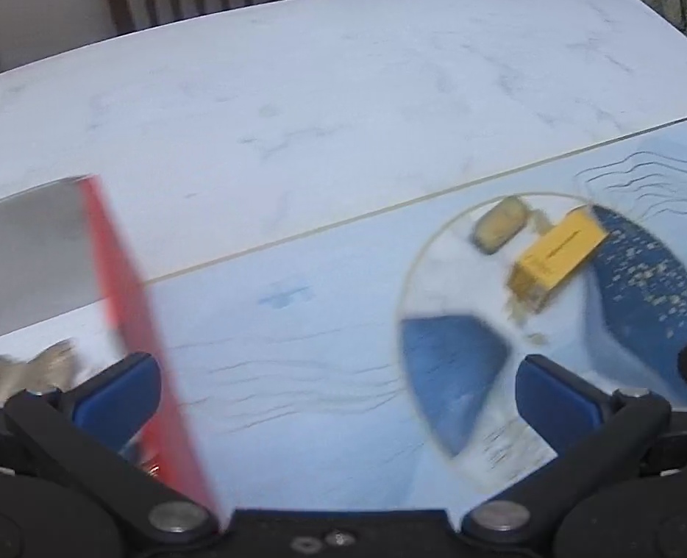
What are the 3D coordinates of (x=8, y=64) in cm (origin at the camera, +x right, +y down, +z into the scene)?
(-76.5, -47.1, 100.8)

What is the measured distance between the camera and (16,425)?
0.081m

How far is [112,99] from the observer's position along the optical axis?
44.2 cm

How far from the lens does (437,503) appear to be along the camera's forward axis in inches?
11.02

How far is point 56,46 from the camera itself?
103.6 centimetres

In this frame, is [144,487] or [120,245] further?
[120,245]

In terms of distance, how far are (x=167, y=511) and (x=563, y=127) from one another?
1.531 feet

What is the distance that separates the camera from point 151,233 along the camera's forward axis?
36.9 cm

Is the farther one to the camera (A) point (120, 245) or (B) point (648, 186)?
(B) point (648, 186)

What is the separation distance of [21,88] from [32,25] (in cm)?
72.4

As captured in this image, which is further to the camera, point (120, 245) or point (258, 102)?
point (258, 102)

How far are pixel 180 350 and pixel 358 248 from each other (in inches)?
5.29

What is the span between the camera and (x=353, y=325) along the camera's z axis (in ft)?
1.108

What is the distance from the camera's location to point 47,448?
0.075 metres

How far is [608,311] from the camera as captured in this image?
0.347 meters

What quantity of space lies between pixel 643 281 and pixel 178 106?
0.400 m

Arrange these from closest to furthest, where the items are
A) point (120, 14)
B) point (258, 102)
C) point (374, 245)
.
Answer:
point (374, 245) → point (258, 102) → point (120, 14)

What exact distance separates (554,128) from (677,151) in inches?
5.12

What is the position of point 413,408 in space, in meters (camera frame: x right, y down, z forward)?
(0.040, 0.075, 0.310)

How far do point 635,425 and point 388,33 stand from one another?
0.500 metres

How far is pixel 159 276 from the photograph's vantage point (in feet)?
1.151

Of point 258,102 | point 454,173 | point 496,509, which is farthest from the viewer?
point 258,102

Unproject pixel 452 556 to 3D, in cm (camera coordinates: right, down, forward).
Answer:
(1.2, 3.1, 5.5)
